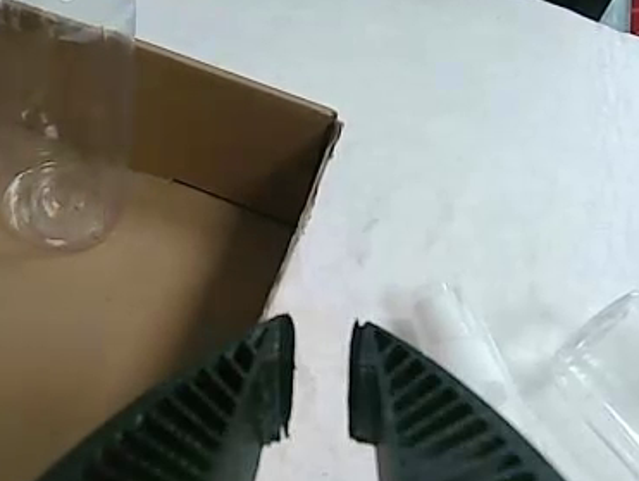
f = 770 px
Q1. How far off is the spot at pixel (142, 52) from whoever took this picture? In mm, please. Format: JSON
A1. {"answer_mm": 246}

Q2. Quick sanity check: the spot at pixel (136, 54) more than 200 mm out from the camera? Format: JSON
A2. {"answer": true}

Q3. From where the camera stands, is the spot at pixel (7, 237) or the spot at pixel (259, 40) closer? Format: JSON
A3. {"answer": "spot at pixel (7, 237)"}

